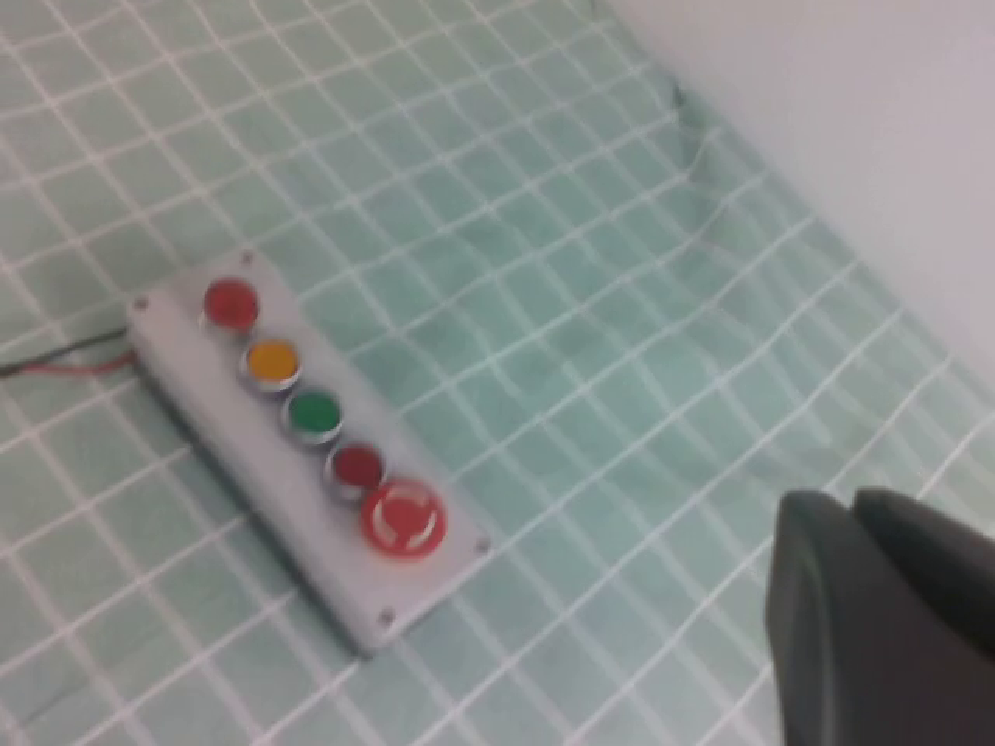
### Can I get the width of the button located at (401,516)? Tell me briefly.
Around 1.6 inches across.

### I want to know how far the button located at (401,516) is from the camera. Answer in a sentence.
The button located at (401,516) sits about 17.4 inches away.

